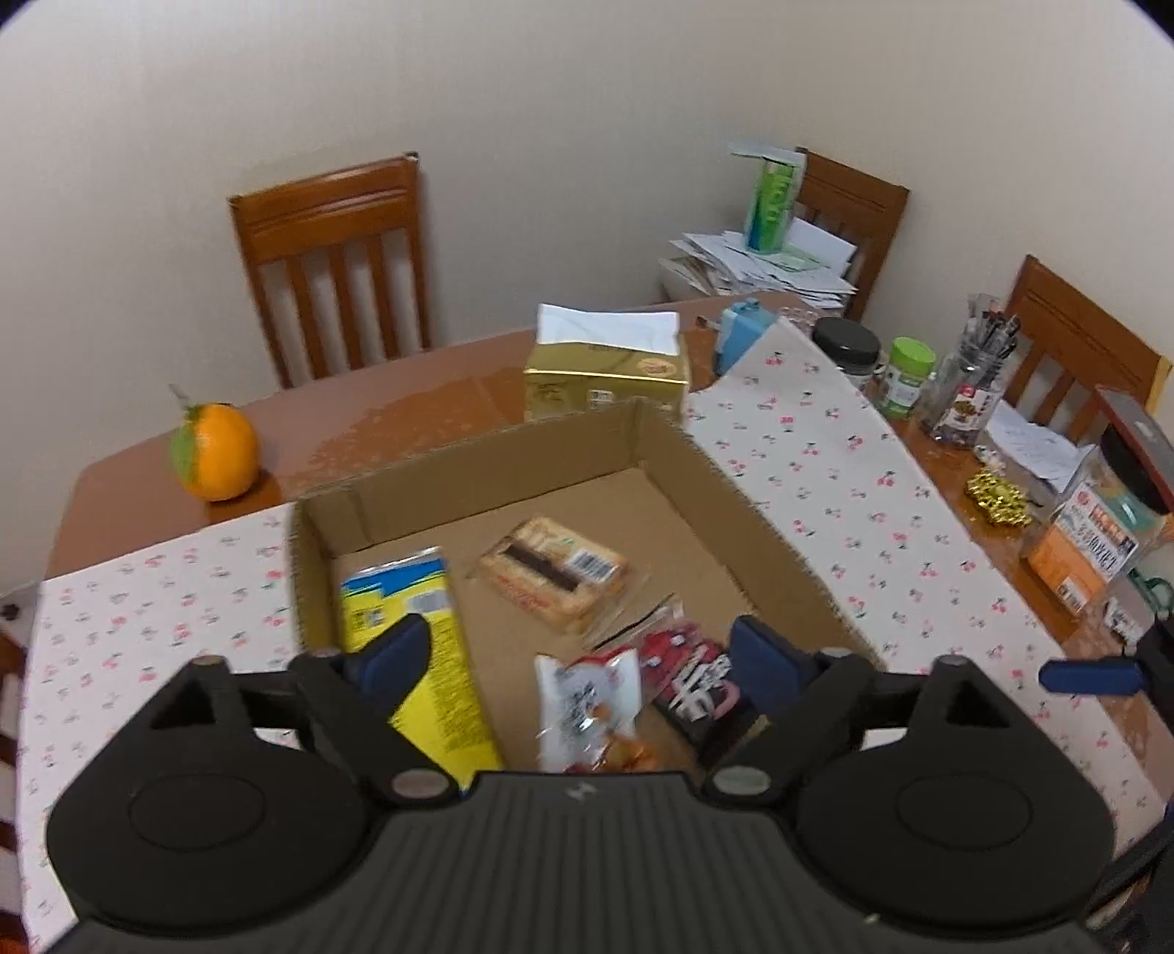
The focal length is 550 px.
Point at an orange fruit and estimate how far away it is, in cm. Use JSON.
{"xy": [213, 448], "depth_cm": 36.0}
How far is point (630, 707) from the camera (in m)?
0.257
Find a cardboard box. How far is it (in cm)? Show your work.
Position in the image: (572, 376)
Opposite edges: (525, 381), (689, 380)
Size in the image = √((689 - 525)² + (381 - 380)²) = 164 px
True size ≈ 13.2 cm
Depth = focal length · true size / size in the image = 550 · 13.2 / 164 = 44.3 cm
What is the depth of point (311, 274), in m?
0.955
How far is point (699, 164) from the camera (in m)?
1.185
